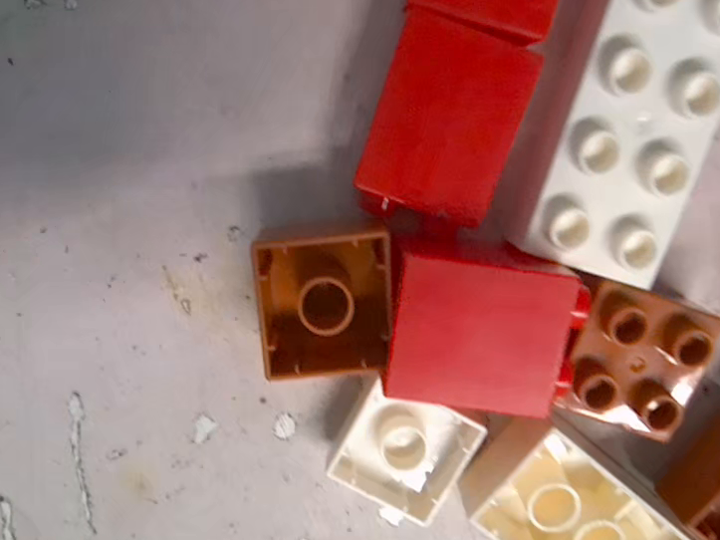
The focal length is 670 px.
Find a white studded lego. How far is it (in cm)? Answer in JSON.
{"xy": [676, 13], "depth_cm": 14.1}
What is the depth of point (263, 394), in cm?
18.8
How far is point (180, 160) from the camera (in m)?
0.170
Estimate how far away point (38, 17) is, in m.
0.161
